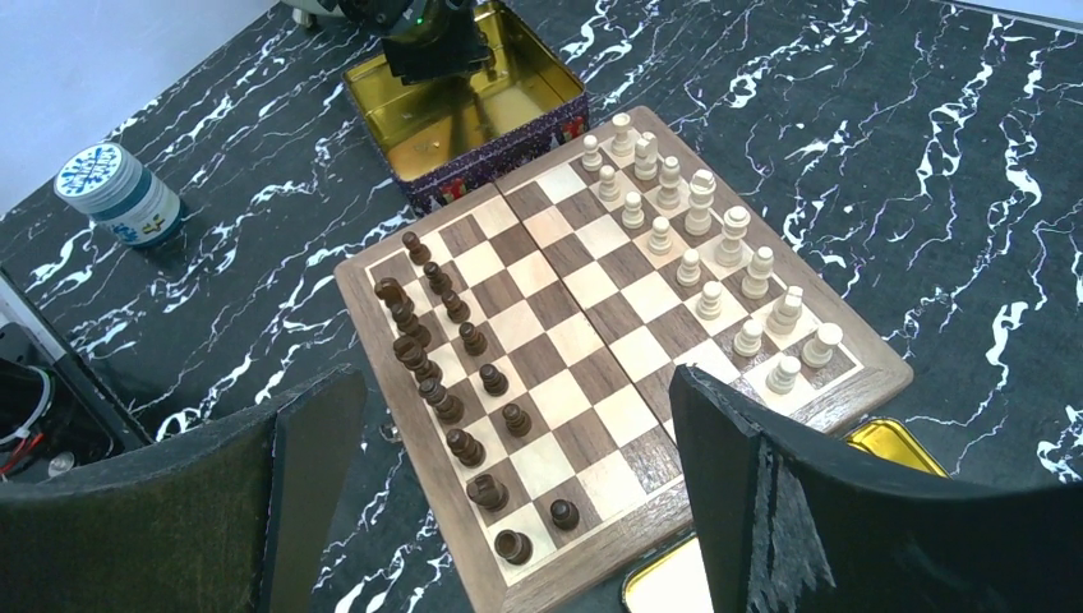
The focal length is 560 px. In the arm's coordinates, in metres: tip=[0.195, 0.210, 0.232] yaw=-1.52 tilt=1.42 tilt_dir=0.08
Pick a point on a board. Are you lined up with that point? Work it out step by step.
Board: pixel (591, 459)
Where the gripper would land if lowered vertically: (590, 516)
Offset right in the picture ≈ 0.003 m
Offset up in the picture ≈ 0.032 m
Picture right, in the arm's axes = (cos(yaw), sin(yaw)) = (cos(-1.52), sin(-1.52)) = (0.051, -0.999)
Picture up, in the arm's axes = (-sin(yaw), cos(yaw)) = (0.999, 0.051)
Move = offset right * picture right + offset up * picture up = 0.003 * (0.051, -0.999) + 0.032 * (0.999, 0.051) = (0.032, -0.001) m
Target = tip + move = (0.195, 0.210) + (0.032, -0.001) = (0.227, 0.209) m
Length of the move = sqrt(0.032^2 + (-0.001)^2) = 0.032 m
Lined up (within 0.02 m)? 0.032 >= 0.02, so no
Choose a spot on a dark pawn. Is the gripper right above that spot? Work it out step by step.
Dark pawn: pixel (464, 446)
Where the gripper would land if lowered vertically: (590, 516)
Offset right in the picture ≈ -0.065 m
Offset up in the picture ≈ 0.033 m
Picture right, in the arm's axes = (cos(yaw), sin(yaw)) = (cos(-1.52), sin(-1.52)) = (0.051, -0.999)
Picture up, in the arm's axes = (-sin(yaw), cos(yaw)) = (0.999, 0.051)
Move = offset right * picture right + offset up * picture up = -0.065 * (0.051, -0.999) + 0.033 * (0.999, 0.051) = (0.030, 0.067) m
Target = tip + move = (0.195, 0.210) + (0.030, 0.067) = (0.225, 0.277) m
Length of the move = sqrt(0.030^2 + 0.067^2) = 0.073 m
Lined up (within 0.02 m)? 0.073 >= 0.02, so no
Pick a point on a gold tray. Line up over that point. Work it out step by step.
Gold tray: pixel (434, 120)
Where the gripper would land if lowered vertically: (590, 516)
Offset right in the picture ≈ -0.128 m
Offset up in the picture ≈ 0.362 m
Picture right, in the arm's axes = (cos(yaw), sin(yaw)) = (cos(-1.52), sin(-1.52)) = (0.051, -0.999)
Picture up, in the arm's axes = (-sin(yaw), cos(yaw)) = (0.999, 0.051)
Move = offset right * picture right + offset up * picture up = -0.128 * (0.051, -0.999) + 0.362 * (0.999, 0.051) = (0.355, 0.146) m
Target = tip + move = (0.195, 0.210) + (0.355, 0.146) = (0.550, 0.356) m
Length of the move = sqrt(0.355^2 + 0.146^2) = 0.384 m
Lined up already (within 0.02 m)? 0.384 >= 0.02, so no
